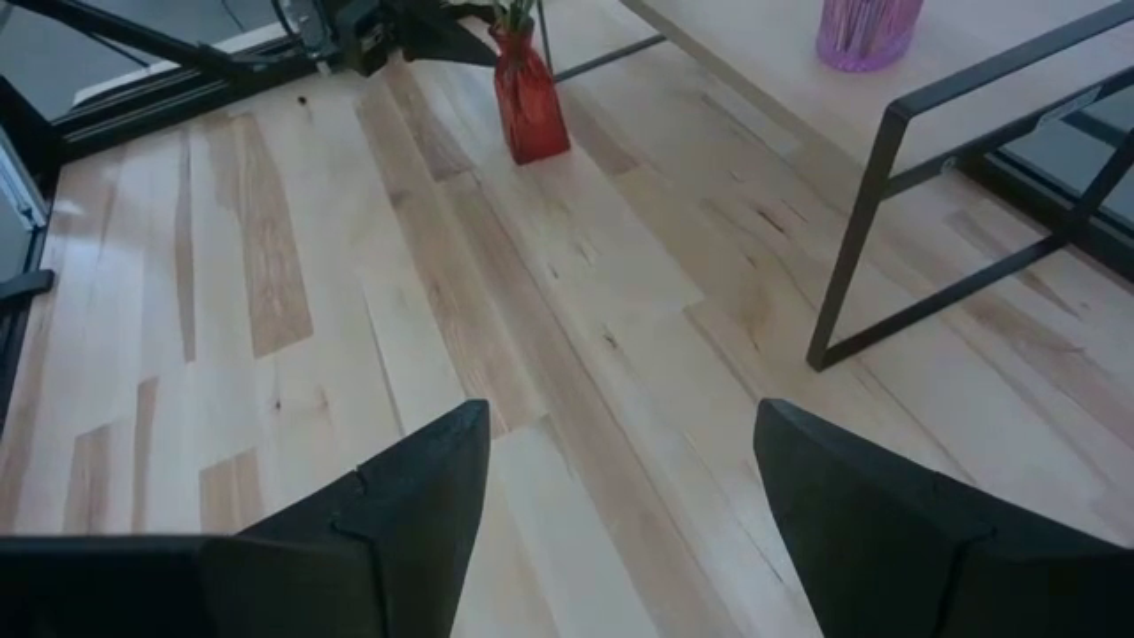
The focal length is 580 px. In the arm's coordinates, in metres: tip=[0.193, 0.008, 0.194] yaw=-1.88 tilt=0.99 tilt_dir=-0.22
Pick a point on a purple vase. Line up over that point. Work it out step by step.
Purple vase: at (863, 38)
Spot straight below the gripper: (647, 615)
Error right in the image ≈ 0.122 m
Error up in the image ≈ 0.222 m
Image right, in the arm's axes = (cos(yaw), sin(yaw)) = (cos(-1.88), sin(-1.88)) = (-0.304, -0.953)
Image up, in the arm's axes = (-sin(yaw), cos(yaw)) = (0.953, -0.304)
Move = error right · image right + error up · image up = 0.122 · (-0.304, -0.953) + 0.222 · (0.953, -0.304) = (0.174, -0.184) m
New position = tip + move = (0.193, 0.008) + (0.174, -0.184) = (0.367, -0.176) m
Length of the move = √(0.174² + (-0.184)²) = 0.253 m
Lined up before the move (within 0.02 m)? 0.253 ≥ 0.02, so no
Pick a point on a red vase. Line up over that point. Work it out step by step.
Red vase: at (534, 126)
Spot straight below the gripper: (647, 615)
Error right in the image ≈ -0.068 m
Error up in the image ≈ 0.369 m
Image right, in the arm's axes = (cos(yaw), sin(yaw)) = (cos(-1.88), sin(-1.88)) = (-0.304, -0.953)
Image up, in the arm's axes = (-sin(yaw), cos(yaw)) = (0.953, -0.304)
Move = error right · image right + error up · image up = -0.068 · (-0.304, -0.953) + 0.369 · (0.953, -0.304) = (0.372, -0.047) m
New position = tip + move = (0.193, 0.008) + (0.372, -0.047) = (0.565, -0.039) m
Length of the move = √(0.372² + (-0.047)²) = 0.375 m
Lined up before the move (within 0.02 m)? 0.375 ≥ 0.02, so no
